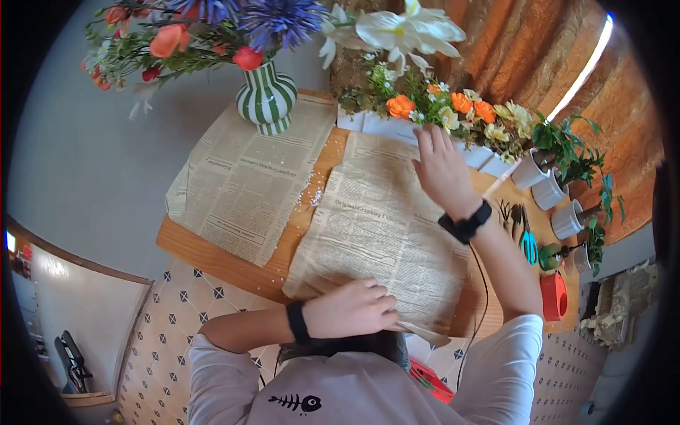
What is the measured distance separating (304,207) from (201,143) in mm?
377

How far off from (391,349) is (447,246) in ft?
0.995

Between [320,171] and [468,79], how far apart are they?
951 mm

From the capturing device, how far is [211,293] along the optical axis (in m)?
1.085

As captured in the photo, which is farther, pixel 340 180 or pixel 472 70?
pixel 472 70

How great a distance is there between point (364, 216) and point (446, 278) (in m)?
0.222

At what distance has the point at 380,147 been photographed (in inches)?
19.89

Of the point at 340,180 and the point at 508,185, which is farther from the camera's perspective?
the point at 508,185

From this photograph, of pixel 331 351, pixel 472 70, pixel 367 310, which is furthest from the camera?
pixel 472 70

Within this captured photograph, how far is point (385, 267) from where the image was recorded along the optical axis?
41.4 centimetres

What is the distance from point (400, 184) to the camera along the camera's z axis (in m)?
0.480

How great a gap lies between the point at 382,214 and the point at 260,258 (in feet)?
0.870

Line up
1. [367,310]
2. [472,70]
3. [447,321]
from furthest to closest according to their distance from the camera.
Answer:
[472,70], [447,321], [367,310]

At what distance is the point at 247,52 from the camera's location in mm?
165

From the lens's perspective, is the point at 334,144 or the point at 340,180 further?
the point at 334,144

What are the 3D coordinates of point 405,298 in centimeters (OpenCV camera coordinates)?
(12.8, 16.6, 38.9)

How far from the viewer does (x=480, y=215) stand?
0.902ft

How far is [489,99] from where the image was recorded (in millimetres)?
743

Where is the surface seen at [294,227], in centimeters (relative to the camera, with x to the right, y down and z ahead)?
(-9.4, 2.8, 43.8)

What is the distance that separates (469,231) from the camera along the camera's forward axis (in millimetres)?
294

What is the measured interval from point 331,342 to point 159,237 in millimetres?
526

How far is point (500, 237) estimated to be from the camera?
25.9 centimetres

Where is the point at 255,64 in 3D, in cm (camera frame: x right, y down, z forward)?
(-9.1, -15.9, 17.7)
